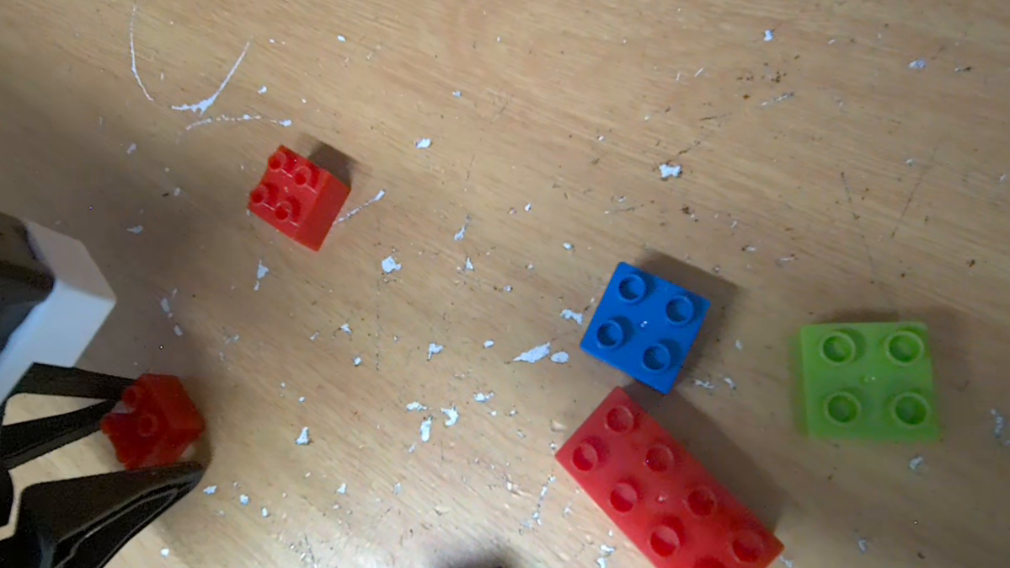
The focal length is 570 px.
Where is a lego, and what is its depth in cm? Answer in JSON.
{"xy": [691, 526], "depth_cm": 17.3}
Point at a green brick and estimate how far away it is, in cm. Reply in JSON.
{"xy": [864, 364], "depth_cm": 16.5}
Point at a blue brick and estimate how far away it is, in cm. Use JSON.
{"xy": [651, 315], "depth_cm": 18.7}
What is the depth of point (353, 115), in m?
0.268
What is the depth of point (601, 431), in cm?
18.6
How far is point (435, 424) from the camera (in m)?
0.227
